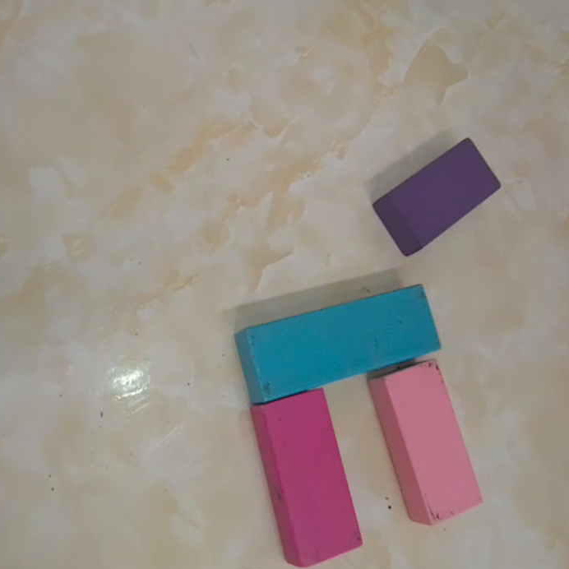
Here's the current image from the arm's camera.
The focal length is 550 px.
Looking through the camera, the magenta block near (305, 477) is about 219 mm away.
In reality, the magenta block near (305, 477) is 31 mm wide.
